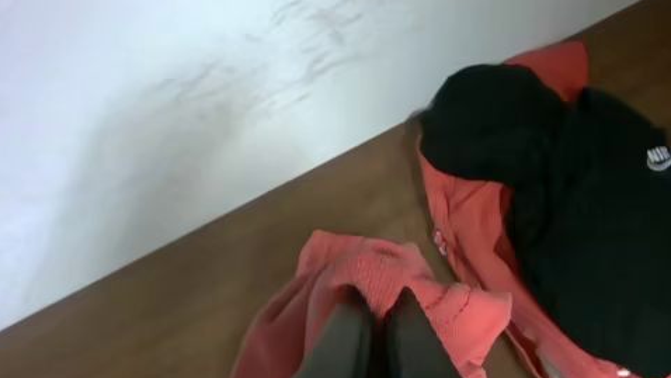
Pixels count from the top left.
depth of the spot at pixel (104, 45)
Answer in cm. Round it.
Estimated at 36 cm.
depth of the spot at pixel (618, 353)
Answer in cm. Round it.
Estimated at 32 cm.
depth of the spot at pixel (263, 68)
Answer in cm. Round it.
Estimated at 42 cm.
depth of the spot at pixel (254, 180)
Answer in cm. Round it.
Estimated at 55 cm.
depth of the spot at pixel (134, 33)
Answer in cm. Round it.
Estimated at 36 cm.
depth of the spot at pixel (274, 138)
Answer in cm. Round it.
Estimated at 50 cm.
